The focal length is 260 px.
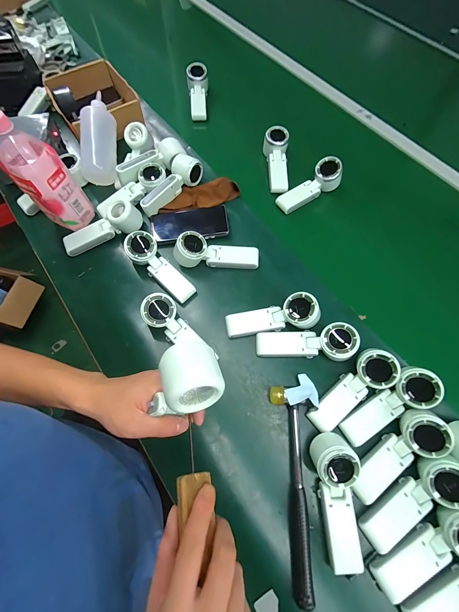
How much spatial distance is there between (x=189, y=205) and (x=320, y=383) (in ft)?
1.501

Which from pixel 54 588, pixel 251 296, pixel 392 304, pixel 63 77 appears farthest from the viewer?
pixel 392 304

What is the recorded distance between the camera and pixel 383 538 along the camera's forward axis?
1.167 ft

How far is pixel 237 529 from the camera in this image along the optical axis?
37.2 cm

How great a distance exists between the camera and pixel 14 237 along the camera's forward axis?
1355 mm

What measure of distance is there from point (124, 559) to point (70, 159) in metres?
0.720

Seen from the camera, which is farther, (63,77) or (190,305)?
(63,77)

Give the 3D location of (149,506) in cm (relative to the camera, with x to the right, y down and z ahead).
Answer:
(-11.4, 28.5, 37.0)

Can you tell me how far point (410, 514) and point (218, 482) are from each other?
0.271 meters

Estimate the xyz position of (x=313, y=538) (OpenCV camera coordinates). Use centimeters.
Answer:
(12.0, 33.0, 36.9)

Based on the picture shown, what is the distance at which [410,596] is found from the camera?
0.335 m

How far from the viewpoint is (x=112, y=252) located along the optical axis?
0.548 metres

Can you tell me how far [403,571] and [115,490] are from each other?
15.22 inches

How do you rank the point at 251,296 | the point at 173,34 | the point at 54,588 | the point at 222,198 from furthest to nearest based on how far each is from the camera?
the point at 173,34 → the point at 222,198 → the point at 251,296 → the point at 54,588

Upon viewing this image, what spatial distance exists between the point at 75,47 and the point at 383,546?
1.397 meters

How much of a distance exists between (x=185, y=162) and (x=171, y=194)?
77 mm

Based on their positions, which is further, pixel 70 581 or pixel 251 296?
pixel 251 296

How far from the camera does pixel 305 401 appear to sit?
42.3 centimetres

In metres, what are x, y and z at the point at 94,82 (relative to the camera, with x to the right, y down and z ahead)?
(-0.367, -0.607, 0.709)

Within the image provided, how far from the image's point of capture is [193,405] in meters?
0.256

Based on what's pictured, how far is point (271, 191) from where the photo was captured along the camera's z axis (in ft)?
1.982

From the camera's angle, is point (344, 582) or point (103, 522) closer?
point (103, 522)

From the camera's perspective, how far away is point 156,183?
558 mm
